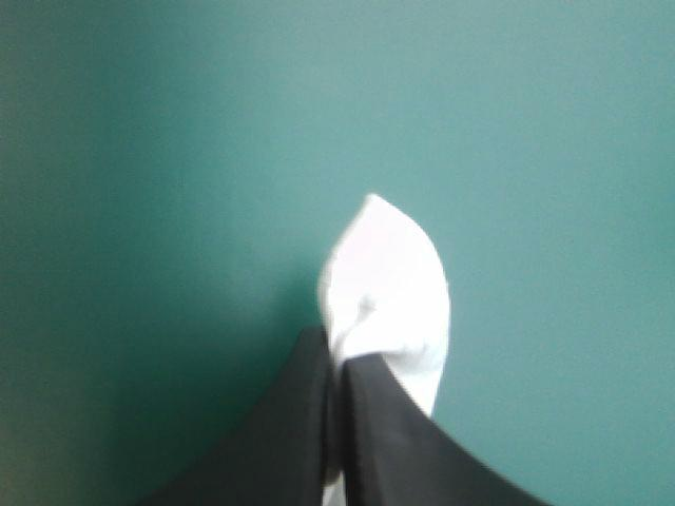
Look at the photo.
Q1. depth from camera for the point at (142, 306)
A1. 157 millimeters

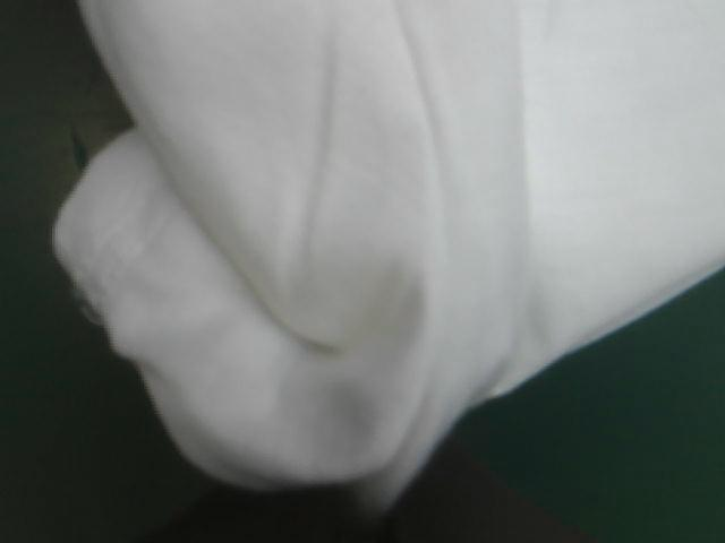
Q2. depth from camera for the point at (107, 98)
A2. 89 millimeters

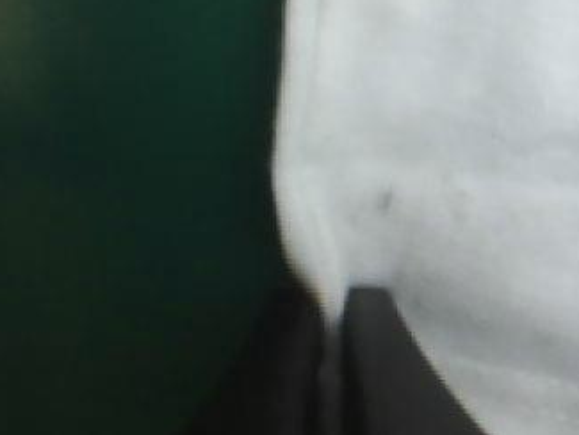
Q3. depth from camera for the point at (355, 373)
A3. 95 millimeters

